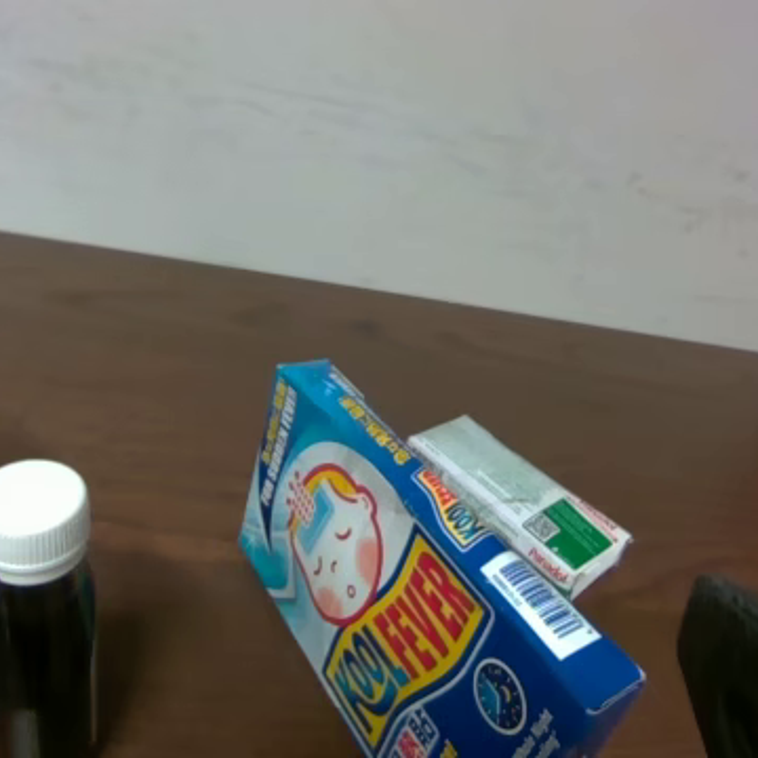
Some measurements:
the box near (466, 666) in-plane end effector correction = 1.5 inches to the right / 3.7 inches down.
